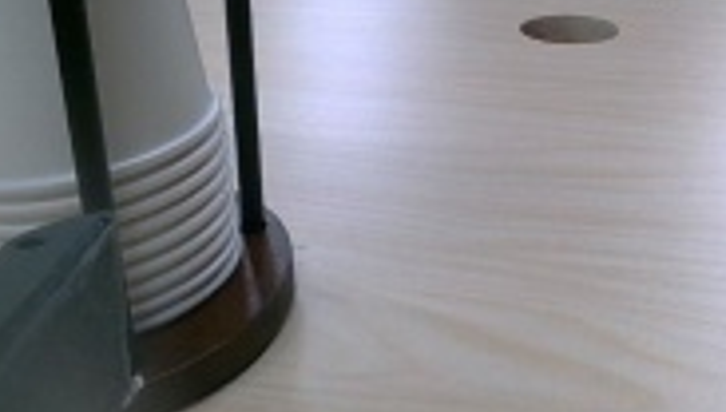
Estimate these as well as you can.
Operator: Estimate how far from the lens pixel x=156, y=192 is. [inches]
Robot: 7.6 inches.
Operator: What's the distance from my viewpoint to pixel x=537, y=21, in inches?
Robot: 17.8 inches.
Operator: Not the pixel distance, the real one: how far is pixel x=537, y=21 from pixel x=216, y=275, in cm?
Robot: 29.0 centimetres.
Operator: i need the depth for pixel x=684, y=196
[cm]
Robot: 27.7 centimetres.
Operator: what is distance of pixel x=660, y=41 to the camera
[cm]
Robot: 41.6 centimetres.
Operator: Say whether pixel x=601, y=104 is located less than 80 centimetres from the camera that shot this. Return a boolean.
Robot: True
